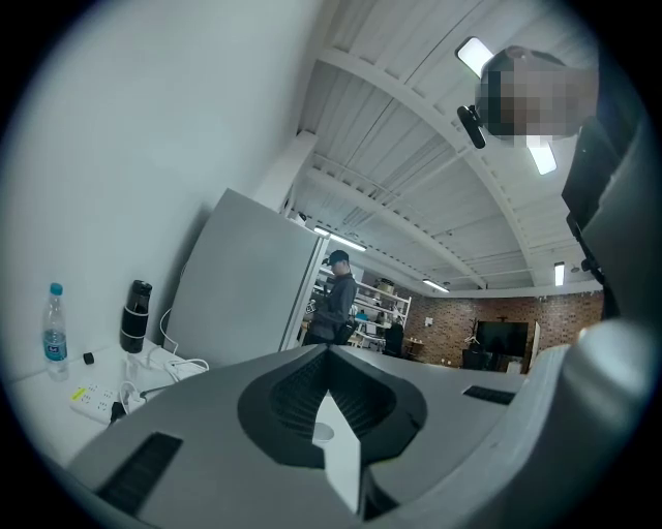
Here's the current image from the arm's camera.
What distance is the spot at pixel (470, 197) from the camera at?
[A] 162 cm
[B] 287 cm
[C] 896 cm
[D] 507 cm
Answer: [A] 162 cm
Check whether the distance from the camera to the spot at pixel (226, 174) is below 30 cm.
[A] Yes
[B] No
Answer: [B] No
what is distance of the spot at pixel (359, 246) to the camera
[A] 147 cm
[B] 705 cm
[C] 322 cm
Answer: [C] 322 cm
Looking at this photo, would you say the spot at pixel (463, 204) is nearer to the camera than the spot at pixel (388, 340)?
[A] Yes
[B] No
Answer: [A] Yes
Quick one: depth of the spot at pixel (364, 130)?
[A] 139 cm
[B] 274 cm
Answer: [A] 139 cm
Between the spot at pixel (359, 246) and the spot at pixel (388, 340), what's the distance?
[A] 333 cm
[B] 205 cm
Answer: [B] 205 cm
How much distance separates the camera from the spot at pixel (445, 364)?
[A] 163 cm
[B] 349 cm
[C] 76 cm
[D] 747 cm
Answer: [B] 349 cm
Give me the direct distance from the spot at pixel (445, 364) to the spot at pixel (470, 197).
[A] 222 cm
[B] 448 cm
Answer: [B] 448 cm
